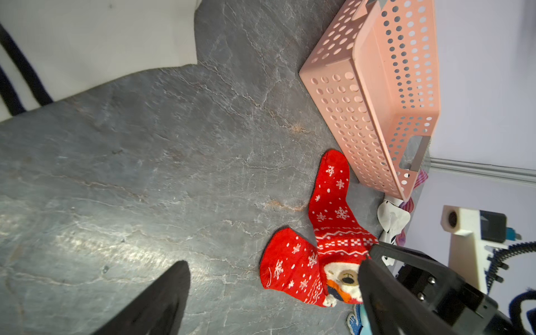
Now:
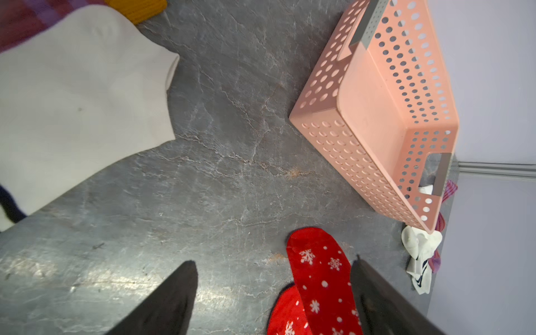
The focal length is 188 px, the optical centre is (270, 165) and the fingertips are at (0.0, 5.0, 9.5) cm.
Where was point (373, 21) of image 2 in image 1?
out of view
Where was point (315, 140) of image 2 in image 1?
[321, 98]
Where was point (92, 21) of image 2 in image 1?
out of view
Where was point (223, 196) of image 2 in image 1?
[234, 134]
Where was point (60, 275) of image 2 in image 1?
[80, 172]
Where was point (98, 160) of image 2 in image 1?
[125, 65]
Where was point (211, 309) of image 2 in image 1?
[213, 237]
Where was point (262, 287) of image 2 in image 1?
[259, 228]
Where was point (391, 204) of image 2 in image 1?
[377, 171]
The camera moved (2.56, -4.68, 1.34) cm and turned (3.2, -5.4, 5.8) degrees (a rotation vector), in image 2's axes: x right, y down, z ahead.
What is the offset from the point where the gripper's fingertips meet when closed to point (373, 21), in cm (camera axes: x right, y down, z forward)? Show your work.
Same point in image 1: out of view, so can't triangulate
Depth ≈ 17.2 cm
Right of the camera ≈ 9.4 cm
Down from the camera ≈ -12.4 cm
Offset = (right, down, depth) - fingertips = (9.4, -12.4, 17.2) - (0.0, 5.0, 9.5) = (9.4, -17.4, 7.7) cm
If I closed now, would that point be between the fingertips? no
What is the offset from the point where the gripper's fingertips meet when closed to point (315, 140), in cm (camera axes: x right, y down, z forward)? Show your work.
Same point in image 1: (321, 98)
Lens distortion: small, but non-square pixels can throw off triangulation
Depth ≈ 22.9 cm
Right of the camera ≈ 5.6 cm
Down from the camera ≈ -2.9 cm
Offset = (right, down, depth) - fingertips = (5.6, -2.9, 22.9) - (0.0, 5.0, 9.5) = (5.6, -7.9, 13.4) cm
If I closed now, would that point be between the fingertips? no
